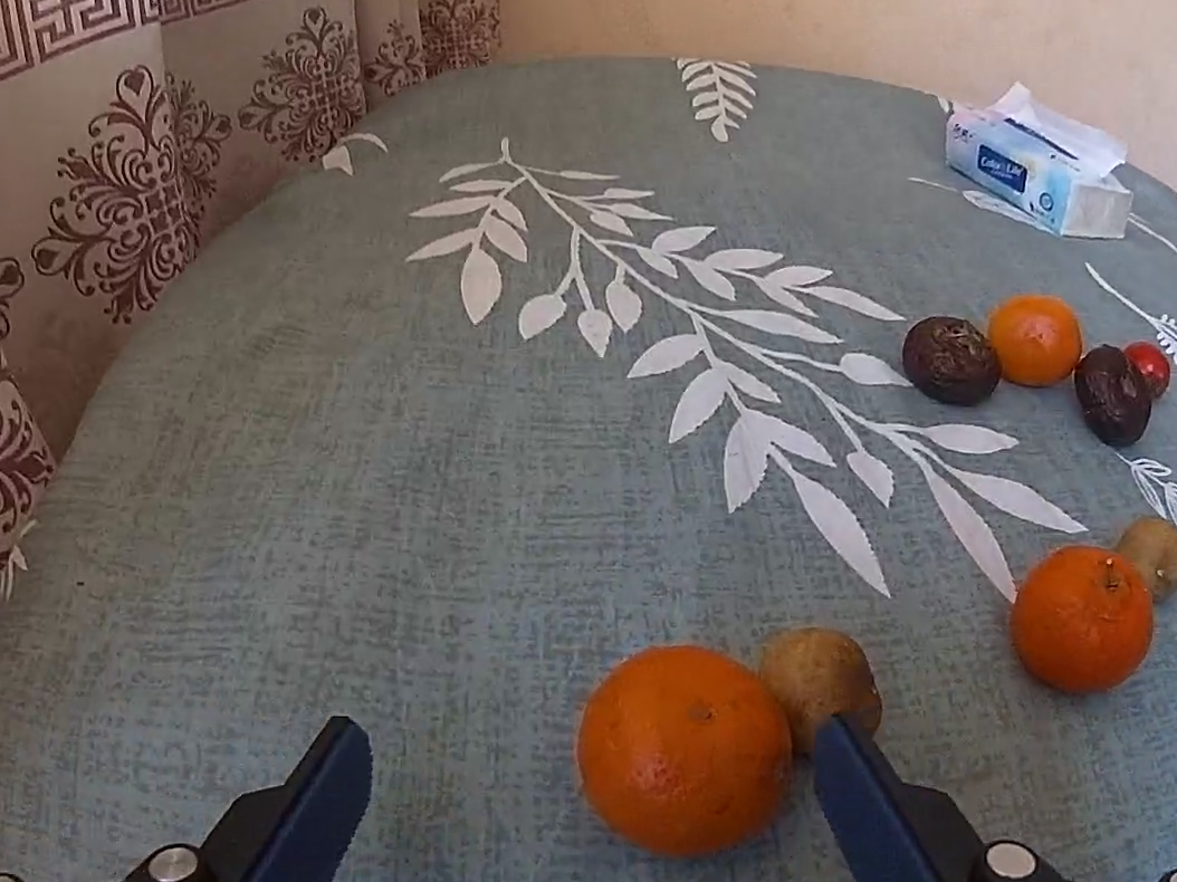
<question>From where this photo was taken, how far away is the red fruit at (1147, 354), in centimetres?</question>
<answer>Depth: 22.5 centimetres.</answer>
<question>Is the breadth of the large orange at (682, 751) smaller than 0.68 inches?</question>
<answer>no</answer>
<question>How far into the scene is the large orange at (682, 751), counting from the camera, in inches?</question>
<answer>That's 4.2 inches.</answer>
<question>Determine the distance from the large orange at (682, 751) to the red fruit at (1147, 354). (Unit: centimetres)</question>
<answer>~28.8 centimetres</answer>
